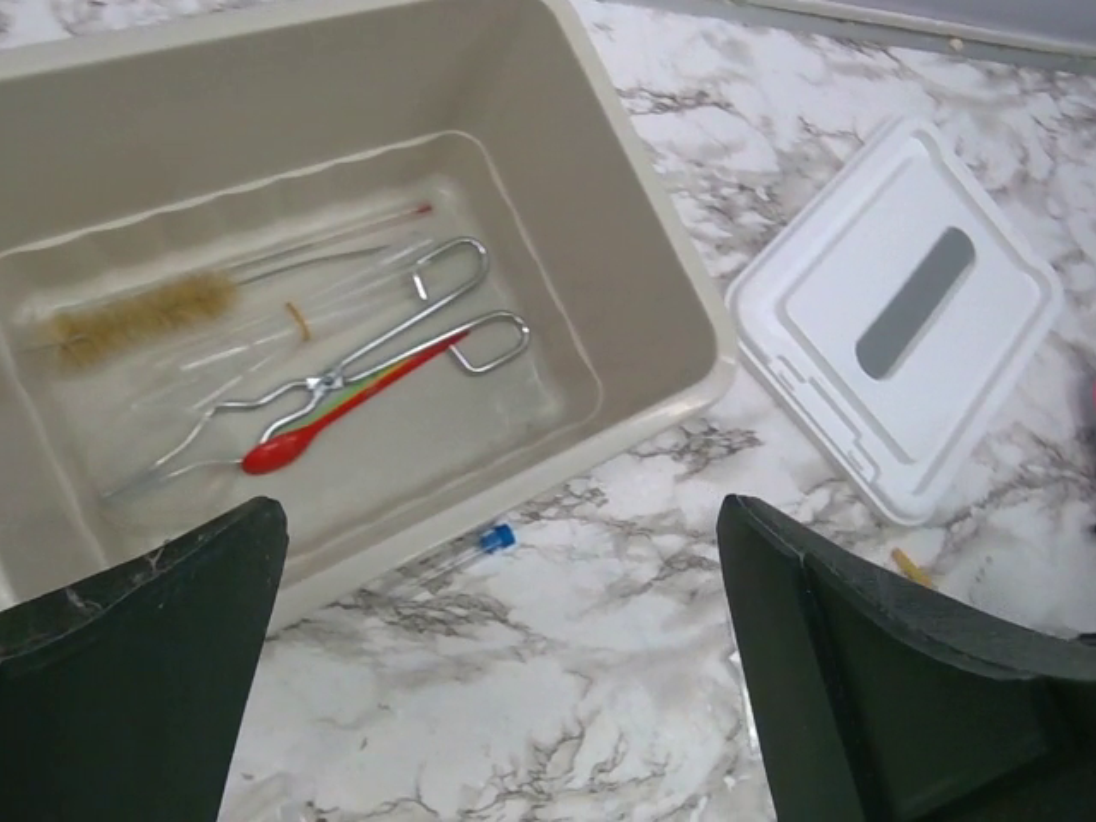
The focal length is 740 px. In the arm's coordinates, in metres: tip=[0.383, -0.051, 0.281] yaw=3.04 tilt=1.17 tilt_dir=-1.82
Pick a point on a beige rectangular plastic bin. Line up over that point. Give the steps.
Beige rectangular plastic bin: pixel (41, 172)
Going straight down, the gripper lands at: (401, 561)
Error right in the picture ≈ -0.144 m
Error up in the picture ≈ 0.152 m
Picture right, in the arm's axes = (cos(yaw), sin(yaw)) = (cos(3.04), sin(3.04)) = (-0.995, 0.101)
Picture up, in the arm's axes = (-sin(yaw), cos(yaw)) = (-0.101, -0.995)
Move = error right * picture right + error up * picture up = -0.144 * (-0.995, 0.101) + 0.152 * (-0.101, -0.995) = (0.128, -0.166) m
Target = tip + move = (0.383, -0.051) + (0.128, -0.166) = (0.511, -0.217) m
Distance to move = sqrt(0.128^2 + (-0.166)^2) = 0.210 m
Lined up before the move (within 0.02 m)? 0.210 >= 0.02, so no
